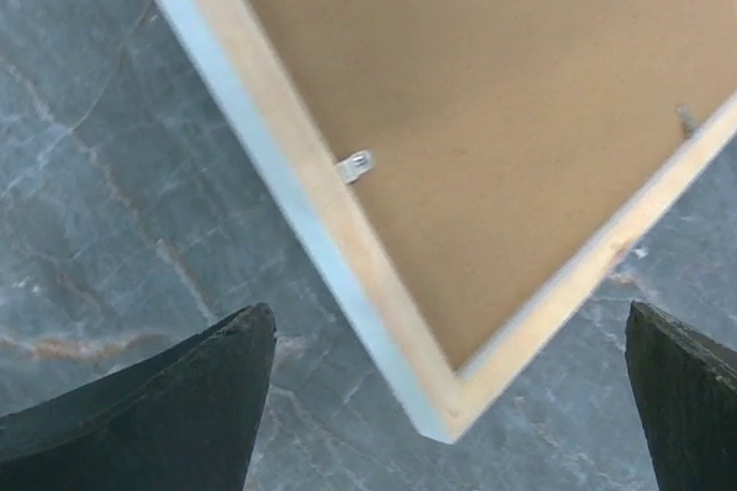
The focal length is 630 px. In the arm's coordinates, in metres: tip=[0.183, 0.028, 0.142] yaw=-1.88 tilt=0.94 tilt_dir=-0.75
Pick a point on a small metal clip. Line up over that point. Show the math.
Small metal clip: pixel (359, 162)
Going straight down, the gripper lands at: (349, 285)
Offset right in the picture ≈ 0.009 m
Offset up in the picture ≈ 0.041 m
Picture right, in the arm's axes = (cos(yaw), sin(yaw)) = (cos(-1.88), sin(-1.88)) = (-0.304, -0.953)
Picture up, in the arm's axes = (-sin(yaw), cos(yaw)) = (0.953, -0.304)
Move = offset right · picture right + offset up · picture up = 0.009 · (-0.304, -0.953) + 0.041 · (0.953, -0.304) = (0.036, -0.021) m
New position = tip + move = (0.183, 0.028) + (0.036, -0.021) = (0.219, 0.007) m
Length of the move = √(0.036² + (-0.021)²) = 0.042 m
Already lined up (within 0.02 m)? 0.042 ≥ 0.02, so no
